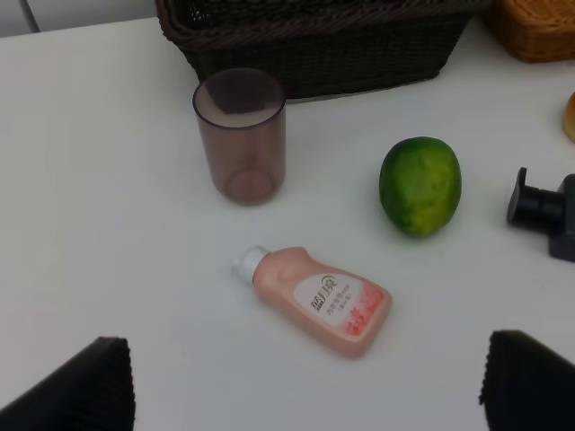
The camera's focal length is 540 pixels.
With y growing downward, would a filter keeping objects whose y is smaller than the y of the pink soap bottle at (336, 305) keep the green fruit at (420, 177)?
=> yes
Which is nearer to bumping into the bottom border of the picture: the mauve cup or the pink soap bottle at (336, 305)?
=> the pink soap bottle
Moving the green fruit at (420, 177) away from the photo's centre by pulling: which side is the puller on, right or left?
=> right
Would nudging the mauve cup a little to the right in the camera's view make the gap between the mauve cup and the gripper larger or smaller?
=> smaller
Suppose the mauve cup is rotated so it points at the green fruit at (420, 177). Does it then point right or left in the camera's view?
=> right
